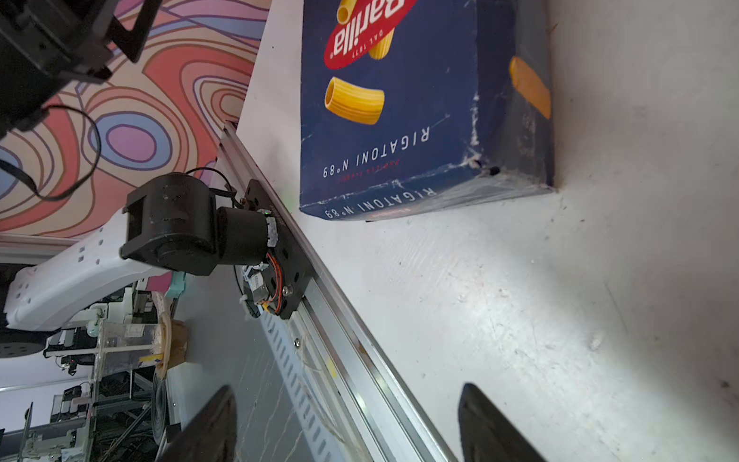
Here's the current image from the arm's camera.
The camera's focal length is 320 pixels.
Seen from the camera, of pixel (314, 202) and pixel (71, 446) the further one is pixel (71, 446).
The direct distance between pixel (340, 456) and pixel (343, 456) works out to 4 millimeters.
The distance from the camera to pixel (211, 40) comes out to 505 millimeters.
Pixel (321, 353) is at a depth of 300 millimeters.
Between pixel (343, 456) and pixel (462, 282), the more distant from the lens is pixel (343, 456).
The depth of pixel (340, 456) is 264 millimeters.
